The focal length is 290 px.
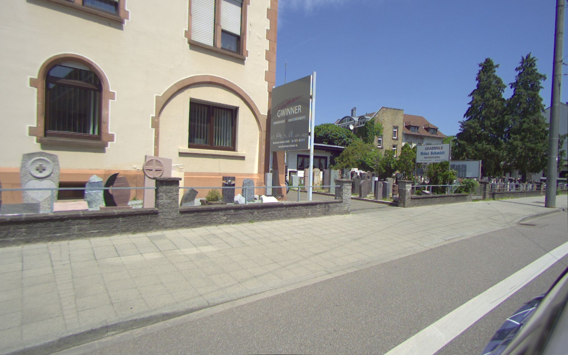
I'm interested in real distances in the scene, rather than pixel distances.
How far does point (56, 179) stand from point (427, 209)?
11.8 m

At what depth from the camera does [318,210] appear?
8599 mm

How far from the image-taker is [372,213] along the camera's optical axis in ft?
31.8

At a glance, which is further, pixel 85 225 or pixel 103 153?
pixel 103 153

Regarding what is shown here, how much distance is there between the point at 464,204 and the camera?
520 inches

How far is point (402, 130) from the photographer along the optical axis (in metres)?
50.8

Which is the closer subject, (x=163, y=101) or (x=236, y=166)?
(x=163, y=101)

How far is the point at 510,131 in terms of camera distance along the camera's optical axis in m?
35.8

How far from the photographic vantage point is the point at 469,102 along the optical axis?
4046 cm

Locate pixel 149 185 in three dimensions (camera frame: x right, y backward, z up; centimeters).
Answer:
(-296, -664, -24)

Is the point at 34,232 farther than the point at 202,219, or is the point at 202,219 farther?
the point at 202,219

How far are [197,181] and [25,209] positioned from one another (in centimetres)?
472

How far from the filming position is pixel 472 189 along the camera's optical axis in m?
15.0

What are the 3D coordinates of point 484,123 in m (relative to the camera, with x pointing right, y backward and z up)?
(26.53, -38.19, 6.34)

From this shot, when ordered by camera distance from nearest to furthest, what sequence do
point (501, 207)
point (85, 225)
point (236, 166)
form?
point (85, 225), point (236, 166), point (501, 207)

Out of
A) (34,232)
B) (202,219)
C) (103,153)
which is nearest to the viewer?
(34,232)

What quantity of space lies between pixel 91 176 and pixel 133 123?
1755 millimetres

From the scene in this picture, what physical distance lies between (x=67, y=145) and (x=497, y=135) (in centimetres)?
4721

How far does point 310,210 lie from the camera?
839 centimetres

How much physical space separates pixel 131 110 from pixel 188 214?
12.9 ft

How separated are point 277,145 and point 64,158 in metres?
6.10

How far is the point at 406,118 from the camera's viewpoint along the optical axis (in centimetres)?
5540

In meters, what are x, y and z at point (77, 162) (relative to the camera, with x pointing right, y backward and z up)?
(-5.20, -7.55, 0.29)
